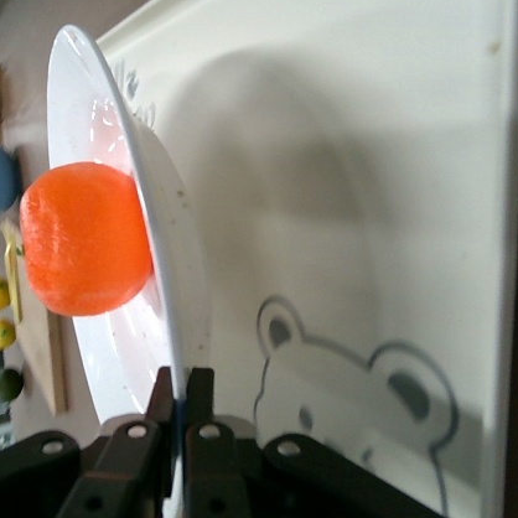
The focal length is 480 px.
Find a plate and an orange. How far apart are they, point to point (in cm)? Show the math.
Plate: at (171, 343), depth ≈ 13.7 cm
Orange: at (81, 215), depth ≈ 20.2 cm
Difference in the image plane ≈ 5.9 cm
Depth difference = 20.2 - 13.7 = 6.5 cm
Total distance = √(difference in the image plane² + depth difference²) = √(5.9² + 6.5²) = 8.8 cm
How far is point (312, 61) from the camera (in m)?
0.18
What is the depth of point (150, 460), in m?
0.11
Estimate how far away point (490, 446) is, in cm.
13.3
